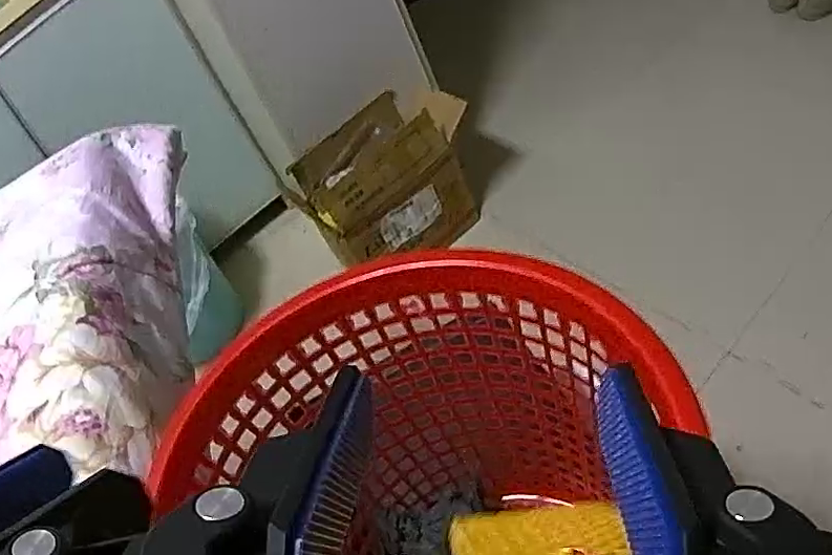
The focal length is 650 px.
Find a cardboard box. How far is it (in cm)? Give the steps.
Pixel: (384, 188)
Edge pixels: (300, 192), (459, 160)
Apparent size = sqrt((459 - 300)^2 + (192 - 160)^2) = 162 px
True size: about 29.8 cm
Depth = focal length * true size / apparent size = 650 * 29.8 / 162 = 119.6 cm
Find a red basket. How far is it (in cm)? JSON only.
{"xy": [483, 354], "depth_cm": 27.5}
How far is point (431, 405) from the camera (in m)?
0.293
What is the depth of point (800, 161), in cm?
112.7
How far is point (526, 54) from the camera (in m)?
1.671
